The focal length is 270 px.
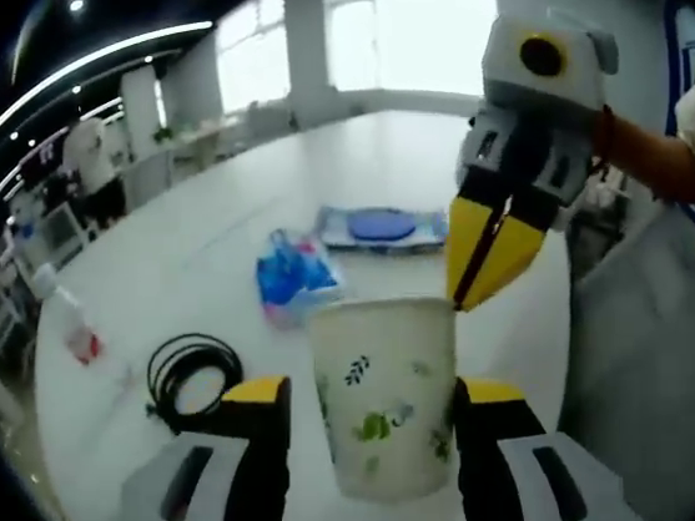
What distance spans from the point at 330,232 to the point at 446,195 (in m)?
0.27

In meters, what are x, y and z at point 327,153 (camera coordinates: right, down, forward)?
(-0.070, -0.352, 0.827)

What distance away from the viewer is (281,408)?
0.278 ft

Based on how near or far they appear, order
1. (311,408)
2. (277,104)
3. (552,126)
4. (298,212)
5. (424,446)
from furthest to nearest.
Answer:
(277,104) > (298,212) > (311,408) > (552,126) > (424,446)

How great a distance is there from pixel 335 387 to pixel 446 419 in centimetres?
4.4

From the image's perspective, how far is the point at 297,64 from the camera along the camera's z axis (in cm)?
243.3

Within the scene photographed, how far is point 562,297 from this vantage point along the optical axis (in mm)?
255

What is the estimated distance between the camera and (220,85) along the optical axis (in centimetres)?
331.1

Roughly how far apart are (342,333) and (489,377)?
0.19 m

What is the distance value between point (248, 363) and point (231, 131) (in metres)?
3.08

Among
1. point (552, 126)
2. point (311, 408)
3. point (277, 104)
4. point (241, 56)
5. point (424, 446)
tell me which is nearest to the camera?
point (424, 446)

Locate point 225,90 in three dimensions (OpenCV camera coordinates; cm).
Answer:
(-205.5, -276.6, 333.1)

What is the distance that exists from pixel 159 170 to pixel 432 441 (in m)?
1.79

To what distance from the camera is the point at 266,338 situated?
0.27m

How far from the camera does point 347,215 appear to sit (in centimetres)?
44.4

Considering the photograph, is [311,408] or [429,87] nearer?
[311,408]

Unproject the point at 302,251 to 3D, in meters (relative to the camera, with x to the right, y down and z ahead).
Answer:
(-0.062, -0.013, 0.361)

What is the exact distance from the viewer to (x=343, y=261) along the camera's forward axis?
0.36m

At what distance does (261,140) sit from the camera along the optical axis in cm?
235.0

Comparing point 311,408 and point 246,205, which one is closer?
point 311,408

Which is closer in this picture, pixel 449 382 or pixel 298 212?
pixel 449 382

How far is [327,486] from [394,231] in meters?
0.33

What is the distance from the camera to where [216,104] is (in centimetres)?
360.6
